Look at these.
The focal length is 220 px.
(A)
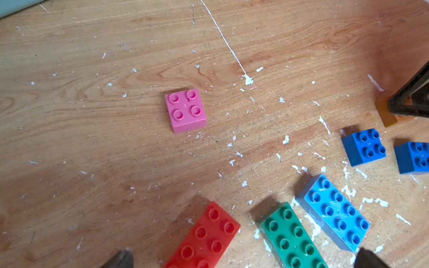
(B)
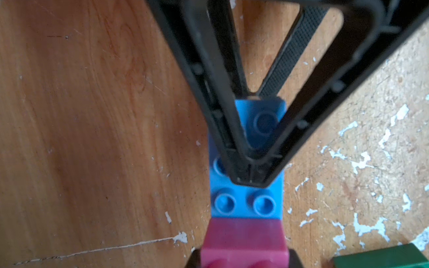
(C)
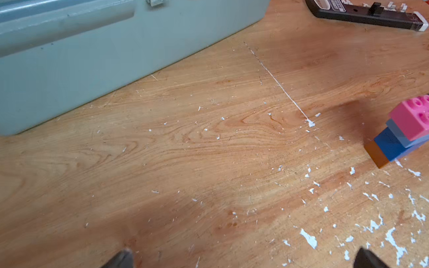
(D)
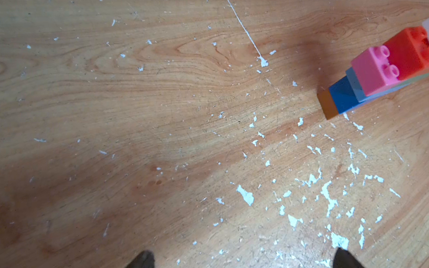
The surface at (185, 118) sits 20.7 centimeters from the camera.
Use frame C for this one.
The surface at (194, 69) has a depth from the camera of 32.9 centimeters.
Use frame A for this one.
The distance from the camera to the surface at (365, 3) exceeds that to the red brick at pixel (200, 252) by 13.7 centimeters.
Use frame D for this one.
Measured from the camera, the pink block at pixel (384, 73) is 16.2 centimeters away.
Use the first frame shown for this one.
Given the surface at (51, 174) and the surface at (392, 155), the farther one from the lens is the surface at (392, 155).
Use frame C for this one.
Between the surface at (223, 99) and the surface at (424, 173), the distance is 28.0 centimeters.
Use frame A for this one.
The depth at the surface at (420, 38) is 30.7 centimeters.
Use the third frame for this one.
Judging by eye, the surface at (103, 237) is 21.0 centimeters from the camera.
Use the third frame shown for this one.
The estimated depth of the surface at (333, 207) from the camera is 23.1 centimeters.
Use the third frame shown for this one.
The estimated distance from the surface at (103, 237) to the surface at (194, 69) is 22.1 centimeters.
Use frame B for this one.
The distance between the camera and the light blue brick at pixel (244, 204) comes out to 9.7 centimeters.
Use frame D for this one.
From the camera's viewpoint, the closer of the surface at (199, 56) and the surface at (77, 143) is the surface at (77, 143).
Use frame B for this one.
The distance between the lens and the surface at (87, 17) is 17.2 centimeters.
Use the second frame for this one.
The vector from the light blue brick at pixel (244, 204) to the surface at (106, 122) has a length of 13.7 centimeters.
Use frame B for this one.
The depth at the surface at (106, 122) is 18.6 centimeters.
